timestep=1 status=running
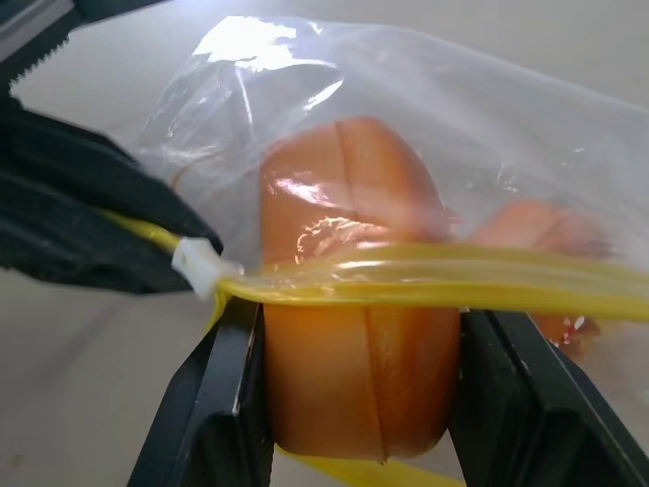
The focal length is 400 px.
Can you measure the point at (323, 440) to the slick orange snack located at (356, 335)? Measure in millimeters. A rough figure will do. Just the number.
19
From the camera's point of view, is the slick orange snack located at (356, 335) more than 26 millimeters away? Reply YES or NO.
YES
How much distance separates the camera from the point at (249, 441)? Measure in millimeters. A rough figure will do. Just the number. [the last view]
59
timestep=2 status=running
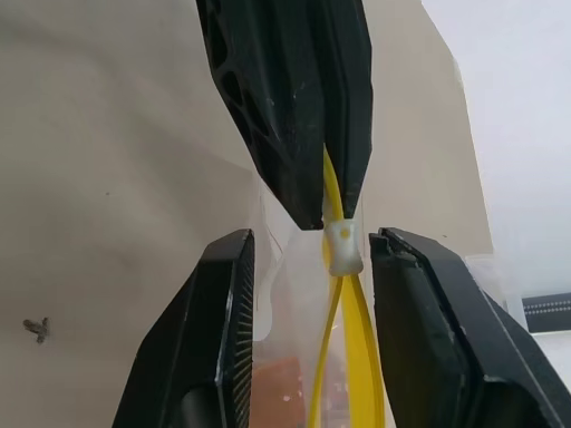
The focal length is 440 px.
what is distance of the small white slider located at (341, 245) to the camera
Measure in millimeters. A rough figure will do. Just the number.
96
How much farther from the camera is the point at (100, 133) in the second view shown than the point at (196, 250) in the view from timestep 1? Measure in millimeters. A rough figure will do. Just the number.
85
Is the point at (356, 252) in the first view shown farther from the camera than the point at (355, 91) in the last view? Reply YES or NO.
NO
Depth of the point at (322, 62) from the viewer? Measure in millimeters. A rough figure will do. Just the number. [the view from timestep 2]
89
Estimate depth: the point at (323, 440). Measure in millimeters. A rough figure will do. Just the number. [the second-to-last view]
65
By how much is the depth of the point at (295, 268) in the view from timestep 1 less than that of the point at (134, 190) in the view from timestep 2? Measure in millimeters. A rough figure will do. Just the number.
107
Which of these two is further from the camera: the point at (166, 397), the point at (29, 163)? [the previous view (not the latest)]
point at (29, 163)
